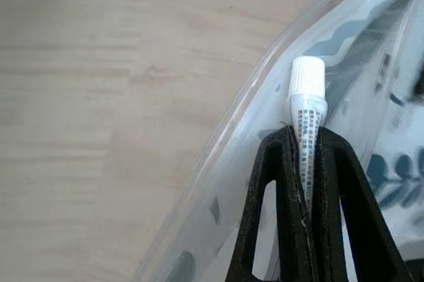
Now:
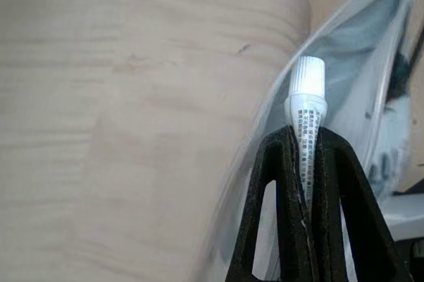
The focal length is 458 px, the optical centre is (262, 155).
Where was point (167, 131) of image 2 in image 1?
[189, 150]
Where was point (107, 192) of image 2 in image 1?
[122, 214]
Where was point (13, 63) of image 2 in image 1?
[23, 70]
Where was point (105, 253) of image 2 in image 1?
out of view
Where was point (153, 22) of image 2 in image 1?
[174, 30]
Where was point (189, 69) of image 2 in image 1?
[212, 82]
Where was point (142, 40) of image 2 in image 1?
[162, 50]
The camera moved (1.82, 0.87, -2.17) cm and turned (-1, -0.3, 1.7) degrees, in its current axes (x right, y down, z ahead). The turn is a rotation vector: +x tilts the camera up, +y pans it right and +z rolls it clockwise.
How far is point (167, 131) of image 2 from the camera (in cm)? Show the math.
Same point in image 1: (189, 150)
Lens distortion: small
Corrected for the turn = (189, 150) rotated by (1, 0.3, -1.7) degrees = (191, 144)
Disparity in x = 191 − 167 = 24 px
Pixels from centre = 191 − 262 = -71 px
Depth = (focal length × move right − pixels from centre × move ahead) / disparity = (458 × 1.82 − (-71) × (-2.17)) / 24 = (833.56 − 154.07) / 24 = 679.49 / 24 = 28.3 cm
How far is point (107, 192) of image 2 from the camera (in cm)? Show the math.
Same point in image 1: (122, 214)
Lens distortion: small
Corrected for the turn = (122, 214) rotated by (1, 0.3, -1.7) degrees = (127, 210)
Disparity in x = 127 − 107 = 20 px
Pixels from centre = 127 − 262 = -135 px
Depth = (focal length × move right − pixels from centre × move ahead) / disparity = (458 × 1.82 − (-135) × (-2.17)) / 20 = (833.56 − 292.95) / 20 = 540.61 / 20 = 27.0 cm
